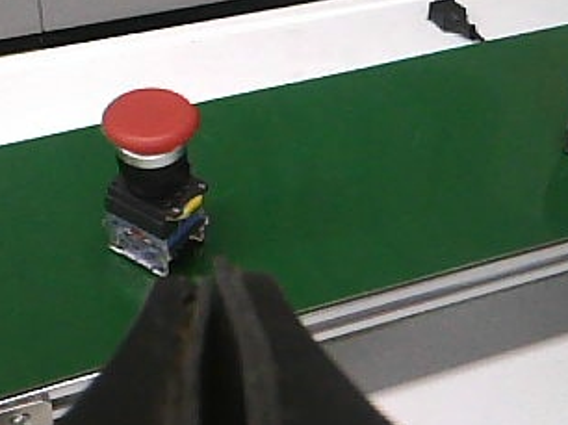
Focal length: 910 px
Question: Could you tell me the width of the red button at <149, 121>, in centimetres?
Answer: 3.8 centimetres

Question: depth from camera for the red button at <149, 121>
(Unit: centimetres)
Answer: 36.1 centimetres

